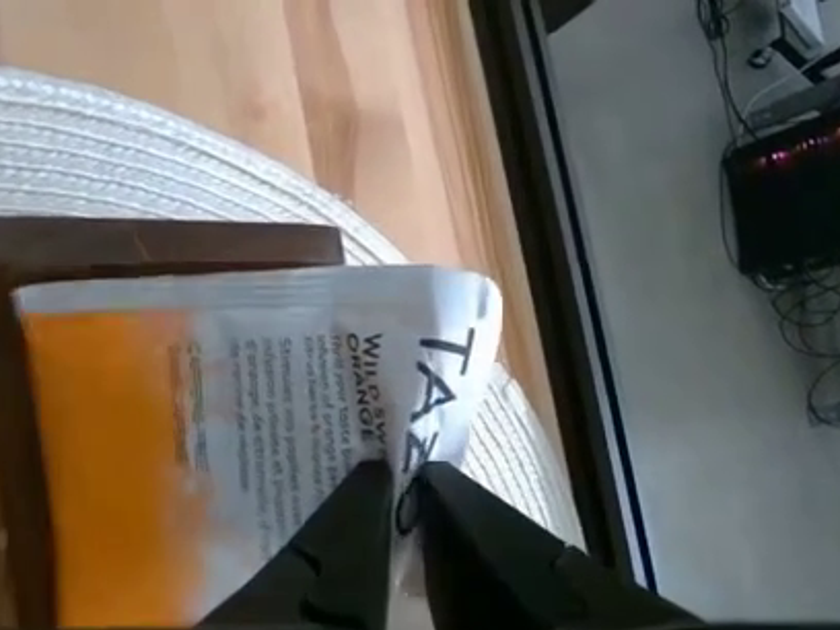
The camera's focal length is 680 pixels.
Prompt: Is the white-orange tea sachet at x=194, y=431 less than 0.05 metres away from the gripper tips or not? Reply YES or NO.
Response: YES

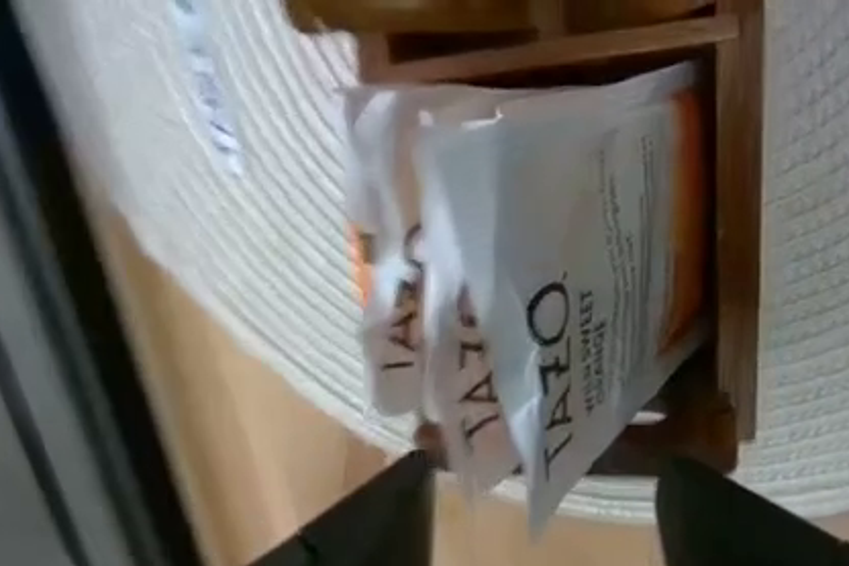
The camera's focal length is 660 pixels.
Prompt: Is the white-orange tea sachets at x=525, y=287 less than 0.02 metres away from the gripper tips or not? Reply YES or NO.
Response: NO

